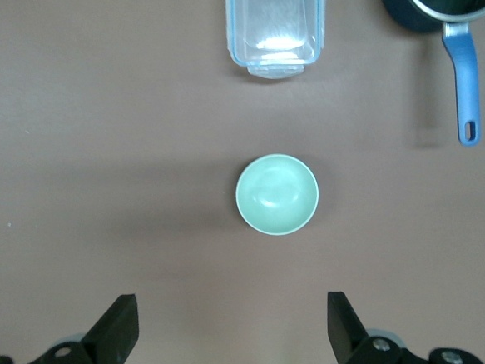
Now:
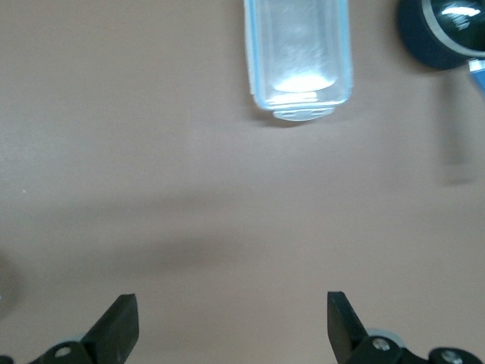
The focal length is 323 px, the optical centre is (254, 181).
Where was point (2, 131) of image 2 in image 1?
[6, 76]
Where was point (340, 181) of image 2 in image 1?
[313, 138]
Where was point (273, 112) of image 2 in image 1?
[247, 68]
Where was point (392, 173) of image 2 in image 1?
[363, 133]
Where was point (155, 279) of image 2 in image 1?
[141, 217]
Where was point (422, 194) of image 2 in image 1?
[390, 155]
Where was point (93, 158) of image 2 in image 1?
[87, 105]
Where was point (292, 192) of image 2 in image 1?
[266, 146]
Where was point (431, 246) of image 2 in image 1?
[395, 205]
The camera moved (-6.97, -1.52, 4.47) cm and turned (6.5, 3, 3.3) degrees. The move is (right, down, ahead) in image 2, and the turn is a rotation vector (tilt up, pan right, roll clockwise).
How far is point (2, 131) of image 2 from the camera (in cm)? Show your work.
In image 1: (6, 76)
Lens distortion: small
Without the rotation = (6, 76) rotated by (-6.5, -3, -3.3) degrees = (-19, 127)
Shift in x = -19 − 2 = -21 px
Pixels from centre = -19 − 254 = -273 px
Depth = (focal length × move right − pixels from centre × move ahead) / shift = (323 × (-6.97) − (-273) × 4.47) / (-21) = (-2251.31 − (-1220.31)) / (-21) = -1031 / (-21) = 49.1 cm
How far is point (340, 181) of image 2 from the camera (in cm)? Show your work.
In image 1: (313, 138)
Lens distortion: small
Without the rotation = (313, 138) rotated by (-6.5, -3, -3.3) degrees = (294, 172)
Shift in x = 294 − 340 = -46 px
Pixels from centre = 294 − 254 = 40 px
Depth = (focal length × move right − pixels from centre × move ahead) / shift = (323 × (-6.97) − 40 × 4.47) / (-46) = (-2251.31 − 178.8) / (-46) = -2430.11 / (-46) = 52.8 cm
